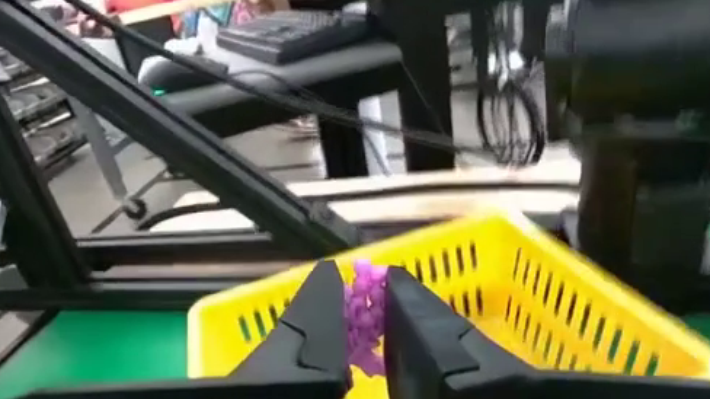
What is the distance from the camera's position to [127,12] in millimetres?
1721

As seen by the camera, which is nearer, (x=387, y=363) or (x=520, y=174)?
(x=387, y=363)

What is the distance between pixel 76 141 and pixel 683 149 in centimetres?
366.5

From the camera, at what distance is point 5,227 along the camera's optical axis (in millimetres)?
284

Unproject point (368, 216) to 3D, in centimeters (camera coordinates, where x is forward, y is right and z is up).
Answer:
(34.8, 0.9, -1.2)

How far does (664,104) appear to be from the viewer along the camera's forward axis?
0.618ft

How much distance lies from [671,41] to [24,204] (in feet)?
1.10

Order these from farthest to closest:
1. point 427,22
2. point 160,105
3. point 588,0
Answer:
point 427,22
point 160,105
point 588,0

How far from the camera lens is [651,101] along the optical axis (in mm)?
189

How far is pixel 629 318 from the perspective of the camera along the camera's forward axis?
16.2 centimetres

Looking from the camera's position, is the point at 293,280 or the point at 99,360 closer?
the point at 293,280

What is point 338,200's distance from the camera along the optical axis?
0.38 metres

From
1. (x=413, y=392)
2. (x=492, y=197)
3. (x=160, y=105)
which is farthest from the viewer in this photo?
(x=492, y=197)

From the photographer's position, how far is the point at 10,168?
0.27 metres

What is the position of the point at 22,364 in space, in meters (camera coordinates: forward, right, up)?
(0.268, -0.200, -0.099)

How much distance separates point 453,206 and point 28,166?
27.8cm

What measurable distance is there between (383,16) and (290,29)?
14.8 cm

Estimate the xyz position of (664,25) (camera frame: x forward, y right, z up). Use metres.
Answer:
(0.176, 0.108, 0.061)

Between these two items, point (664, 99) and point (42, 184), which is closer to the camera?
point (664, 99)

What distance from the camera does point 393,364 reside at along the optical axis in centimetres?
9.0

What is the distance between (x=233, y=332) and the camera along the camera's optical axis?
20.1 centimetres

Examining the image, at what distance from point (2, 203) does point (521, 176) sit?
347 mm

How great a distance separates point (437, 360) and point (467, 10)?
634mm
